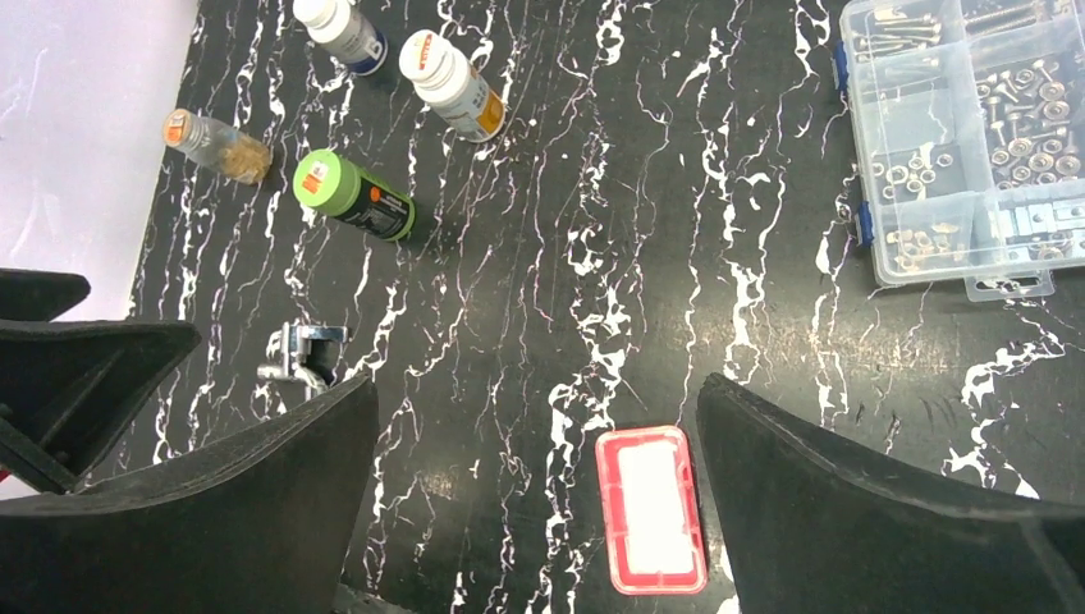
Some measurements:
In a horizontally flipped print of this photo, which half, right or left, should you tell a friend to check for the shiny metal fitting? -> right
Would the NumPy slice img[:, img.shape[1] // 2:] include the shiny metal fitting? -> no
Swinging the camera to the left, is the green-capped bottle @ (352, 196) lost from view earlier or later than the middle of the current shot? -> later
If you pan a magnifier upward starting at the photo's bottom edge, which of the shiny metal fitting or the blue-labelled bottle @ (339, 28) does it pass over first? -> the shiny metal fitting
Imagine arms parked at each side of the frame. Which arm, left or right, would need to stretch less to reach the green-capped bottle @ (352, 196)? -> left
